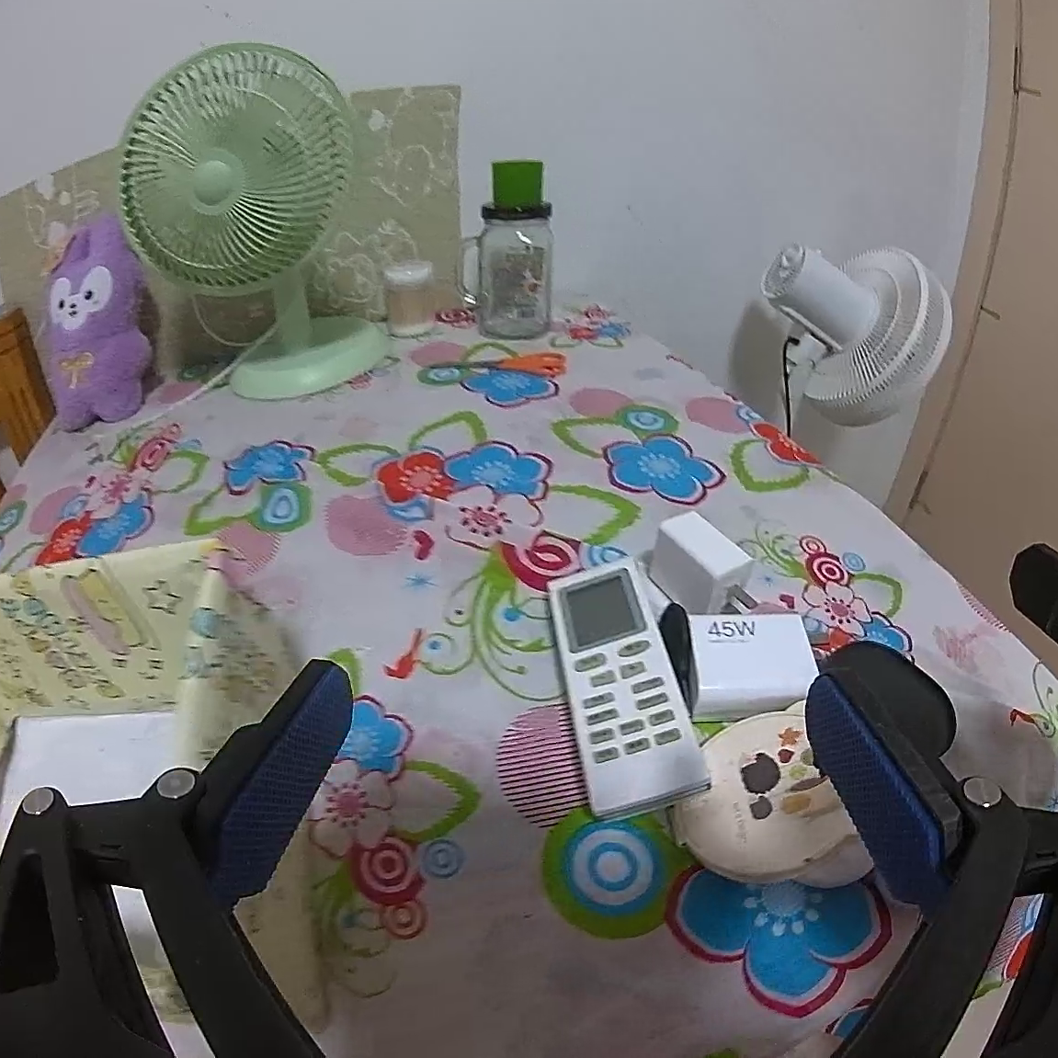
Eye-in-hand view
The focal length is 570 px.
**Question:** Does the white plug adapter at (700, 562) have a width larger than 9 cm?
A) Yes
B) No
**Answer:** B) No

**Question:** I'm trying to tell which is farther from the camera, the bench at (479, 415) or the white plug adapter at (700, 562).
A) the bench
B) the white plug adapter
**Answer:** A) the bench

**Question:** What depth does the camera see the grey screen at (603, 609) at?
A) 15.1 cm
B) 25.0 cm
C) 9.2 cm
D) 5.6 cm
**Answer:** B) 25.0 cm

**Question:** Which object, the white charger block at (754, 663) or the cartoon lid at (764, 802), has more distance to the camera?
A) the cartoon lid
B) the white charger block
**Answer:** B) the white charger block

